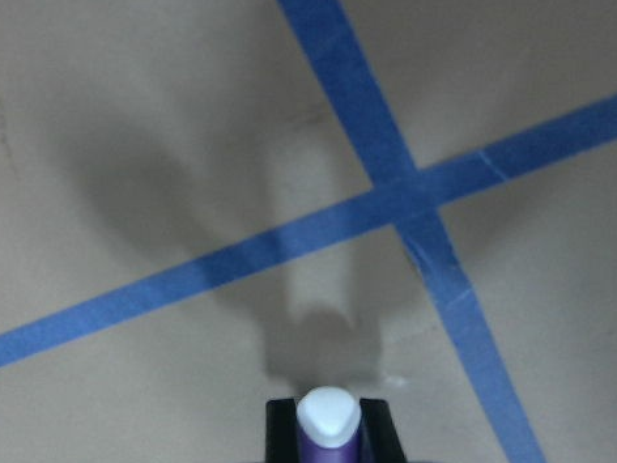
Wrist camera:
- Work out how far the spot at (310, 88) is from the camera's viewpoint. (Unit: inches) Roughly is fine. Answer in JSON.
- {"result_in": 5}
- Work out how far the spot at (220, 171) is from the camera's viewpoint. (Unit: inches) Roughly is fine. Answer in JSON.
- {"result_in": 5}
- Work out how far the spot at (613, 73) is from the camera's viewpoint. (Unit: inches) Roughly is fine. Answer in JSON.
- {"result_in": 5}
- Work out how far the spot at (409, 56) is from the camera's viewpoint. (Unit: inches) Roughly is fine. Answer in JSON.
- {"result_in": 5}
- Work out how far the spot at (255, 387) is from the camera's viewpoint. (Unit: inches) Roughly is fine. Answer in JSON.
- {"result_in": 7}
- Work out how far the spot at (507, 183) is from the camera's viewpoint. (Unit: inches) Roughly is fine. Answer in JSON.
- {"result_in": 5}
